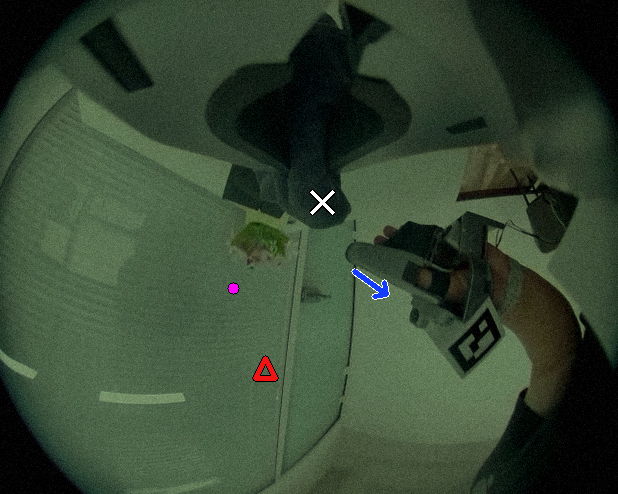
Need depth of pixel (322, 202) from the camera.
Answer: 10.5 centimetres
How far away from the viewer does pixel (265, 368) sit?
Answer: 48.3 centimetres
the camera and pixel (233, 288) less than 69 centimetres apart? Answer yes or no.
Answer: Yes
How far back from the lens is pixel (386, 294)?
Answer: 124.1 centimetres
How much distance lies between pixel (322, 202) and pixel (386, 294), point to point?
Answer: 144.0 centimetres
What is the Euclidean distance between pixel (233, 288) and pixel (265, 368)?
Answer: 36.9 centimetres
